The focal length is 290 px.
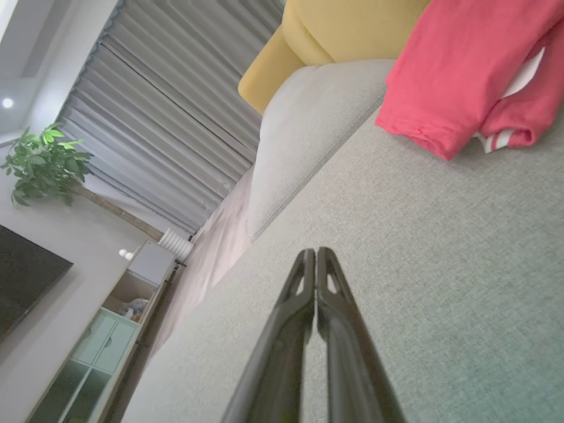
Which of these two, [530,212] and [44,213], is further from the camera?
[44,213]

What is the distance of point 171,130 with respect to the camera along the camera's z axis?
145.45 inches

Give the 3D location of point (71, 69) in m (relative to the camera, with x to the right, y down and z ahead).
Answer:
(-2.216, -1.500, 3.341)

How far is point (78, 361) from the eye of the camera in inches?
74.43

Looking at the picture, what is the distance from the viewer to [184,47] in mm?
3345

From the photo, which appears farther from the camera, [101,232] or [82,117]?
[82,117]

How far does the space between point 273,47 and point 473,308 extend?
2.812 m

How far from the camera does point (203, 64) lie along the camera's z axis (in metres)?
3.418

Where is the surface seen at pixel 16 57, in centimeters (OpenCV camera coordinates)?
(-243.4, -141.6, 289.9)

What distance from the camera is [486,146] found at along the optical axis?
0.183 m

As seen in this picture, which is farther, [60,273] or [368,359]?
[60,273]

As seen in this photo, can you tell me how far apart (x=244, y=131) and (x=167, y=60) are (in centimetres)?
107.0

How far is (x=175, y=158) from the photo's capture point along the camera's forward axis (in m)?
3.836

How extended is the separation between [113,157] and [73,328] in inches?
86.36

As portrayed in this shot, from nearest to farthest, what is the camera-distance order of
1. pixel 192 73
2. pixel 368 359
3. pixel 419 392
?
pixel 368 359 → pixel 419 392 → pixel 192 73

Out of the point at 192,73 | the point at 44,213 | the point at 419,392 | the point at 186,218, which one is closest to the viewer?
the point at 419,392

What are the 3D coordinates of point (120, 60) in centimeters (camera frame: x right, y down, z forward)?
(-171.8, -161.6, 337.9)

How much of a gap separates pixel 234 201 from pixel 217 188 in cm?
85.3

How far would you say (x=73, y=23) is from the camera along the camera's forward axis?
10.408ft

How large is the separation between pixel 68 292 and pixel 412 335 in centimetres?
308.8

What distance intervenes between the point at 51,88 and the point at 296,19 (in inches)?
127.25

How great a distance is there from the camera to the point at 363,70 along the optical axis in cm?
70.9

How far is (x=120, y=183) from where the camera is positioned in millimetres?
3946
